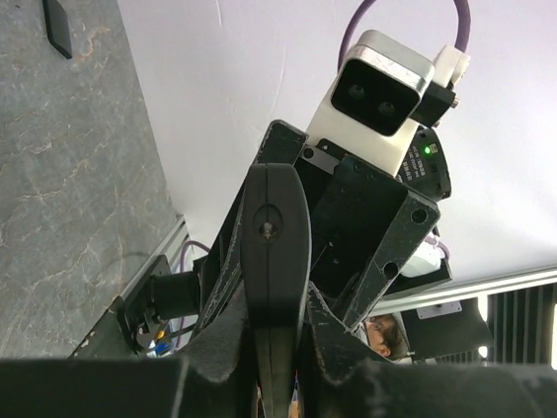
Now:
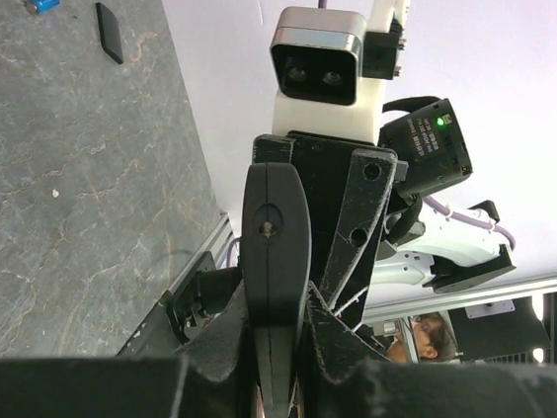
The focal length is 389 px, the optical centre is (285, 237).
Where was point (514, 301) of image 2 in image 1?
[461, 302]
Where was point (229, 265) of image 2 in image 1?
[183, 269]
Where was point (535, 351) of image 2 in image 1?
[480, 349]
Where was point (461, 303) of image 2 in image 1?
[414, 305]
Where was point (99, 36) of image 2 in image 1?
[45, 28]
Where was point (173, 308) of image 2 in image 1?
[125, 315]
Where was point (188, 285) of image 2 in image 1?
[141, 290]
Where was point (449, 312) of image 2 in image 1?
[402, 313]
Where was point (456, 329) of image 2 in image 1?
[408, 329]
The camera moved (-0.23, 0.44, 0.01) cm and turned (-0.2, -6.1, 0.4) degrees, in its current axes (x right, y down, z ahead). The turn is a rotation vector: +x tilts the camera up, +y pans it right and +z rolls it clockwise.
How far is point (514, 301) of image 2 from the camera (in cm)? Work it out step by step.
In image 1: (461, 302)
Lens distortion: small
With the camera's turn undone = (461, 302) rotated by (0.2, 6.1, -0.4) degrees = (514, 303)
Parallax in y = 303 - 301 = 2 px, too small to triangulate
Depth ≈ 99.8 cm
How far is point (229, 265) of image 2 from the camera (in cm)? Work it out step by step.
In image 1: (183, 269)
Lens distortion: small
With the camera's turn undone = (183, 269) rotated by (0.2, 6.1, -0.4) degrees = (226, 268)
Parallax in x = 226 - 229 = -3 px, too small to triangulate
Depth ≈ 76.7 cm
